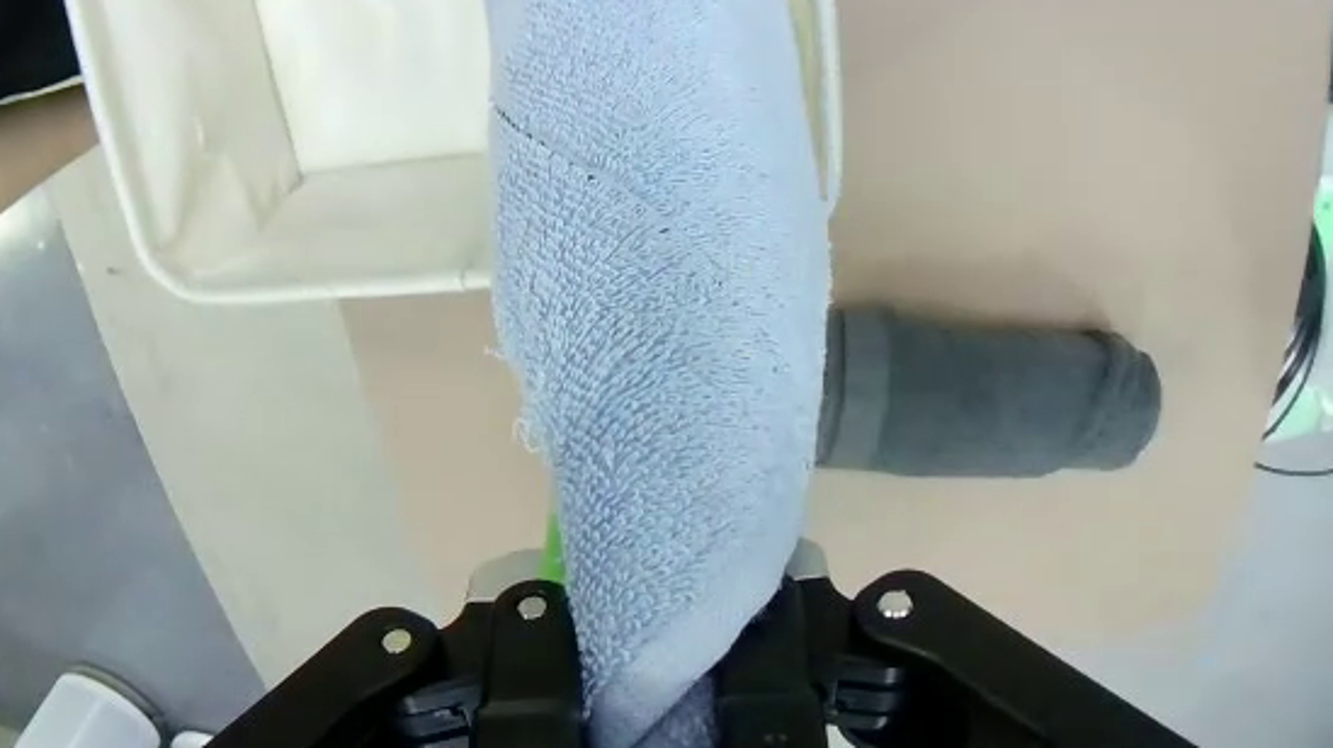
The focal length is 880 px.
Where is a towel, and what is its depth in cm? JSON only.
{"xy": [661, 287], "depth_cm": 11.5}
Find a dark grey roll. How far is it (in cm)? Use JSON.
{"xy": [926, 397], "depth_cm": 39.8}
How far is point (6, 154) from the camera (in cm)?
48.9
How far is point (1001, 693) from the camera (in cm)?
8.1
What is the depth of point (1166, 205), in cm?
39.8
